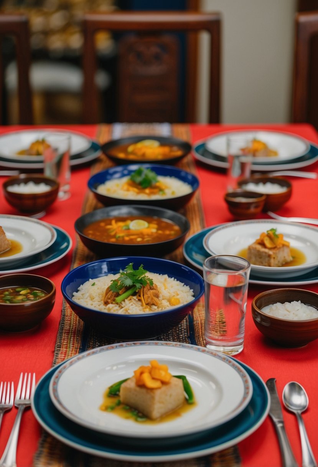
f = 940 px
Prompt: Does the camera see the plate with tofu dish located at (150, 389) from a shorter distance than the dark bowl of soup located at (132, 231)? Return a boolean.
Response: true

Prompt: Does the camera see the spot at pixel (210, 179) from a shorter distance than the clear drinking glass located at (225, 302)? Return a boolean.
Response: false

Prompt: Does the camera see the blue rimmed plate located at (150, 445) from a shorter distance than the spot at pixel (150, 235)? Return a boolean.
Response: true

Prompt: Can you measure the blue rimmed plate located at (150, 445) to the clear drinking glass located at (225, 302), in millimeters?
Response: 303 millimeters

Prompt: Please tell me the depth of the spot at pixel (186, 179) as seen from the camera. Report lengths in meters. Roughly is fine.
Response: 2.10 meters

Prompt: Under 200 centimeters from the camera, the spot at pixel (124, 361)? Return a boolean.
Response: true

